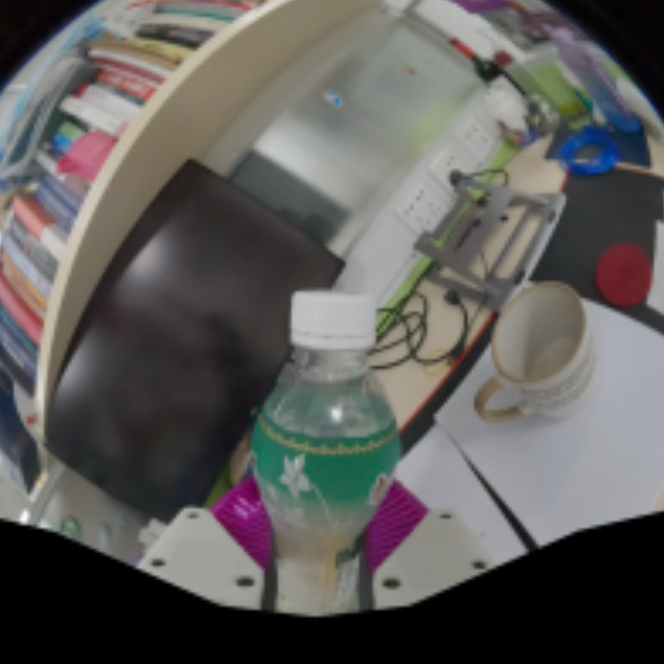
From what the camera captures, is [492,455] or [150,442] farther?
[150,442]

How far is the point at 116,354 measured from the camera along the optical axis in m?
0.35

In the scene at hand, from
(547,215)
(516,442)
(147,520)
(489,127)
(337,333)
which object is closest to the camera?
(337,333)

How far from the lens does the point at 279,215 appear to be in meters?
0.43

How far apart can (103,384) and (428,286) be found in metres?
0.58

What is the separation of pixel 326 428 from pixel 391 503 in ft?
0.18

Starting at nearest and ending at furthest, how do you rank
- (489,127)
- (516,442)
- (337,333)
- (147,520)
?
1. (337,333)
2. (516,442)
3. (147,520)
4. (489,127)

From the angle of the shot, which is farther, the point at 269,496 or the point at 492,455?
the point at 492,455

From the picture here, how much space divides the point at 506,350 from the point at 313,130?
486 mm

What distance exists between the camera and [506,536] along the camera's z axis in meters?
0.17

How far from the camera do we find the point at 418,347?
1.480 feet

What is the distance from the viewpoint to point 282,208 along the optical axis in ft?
1.62

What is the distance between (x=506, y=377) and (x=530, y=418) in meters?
0.09

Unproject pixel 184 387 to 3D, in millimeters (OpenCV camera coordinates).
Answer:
(-220, 82, 400)

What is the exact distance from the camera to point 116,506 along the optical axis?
1.122 ft

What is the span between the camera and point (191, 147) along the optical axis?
0.35 meters

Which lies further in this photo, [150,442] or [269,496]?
[150,442]

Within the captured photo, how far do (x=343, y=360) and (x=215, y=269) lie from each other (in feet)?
1.22

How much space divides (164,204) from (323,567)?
46.9 cm

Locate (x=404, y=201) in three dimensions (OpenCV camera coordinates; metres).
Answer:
(0.135, -0.239, 0.495)

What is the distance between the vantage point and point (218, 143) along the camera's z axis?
0.42 meters

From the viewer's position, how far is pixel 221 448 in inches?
16.83

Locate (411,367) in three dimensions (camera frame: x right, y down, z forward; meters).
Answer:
(0.124, 0.054, 0.446)
